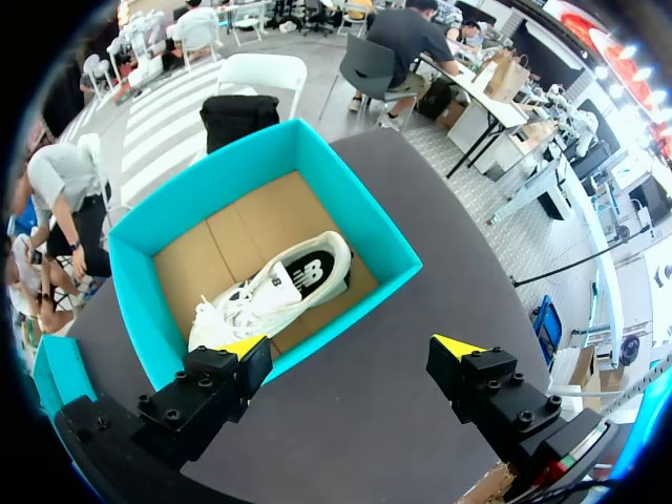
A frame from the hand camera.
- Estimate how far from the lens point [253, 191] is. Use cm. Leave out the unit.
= 38.7
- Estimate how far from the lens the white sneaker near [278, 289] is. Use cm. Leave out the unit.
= 24.8
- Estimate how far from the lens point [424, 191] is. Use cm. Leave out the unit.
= 48.8
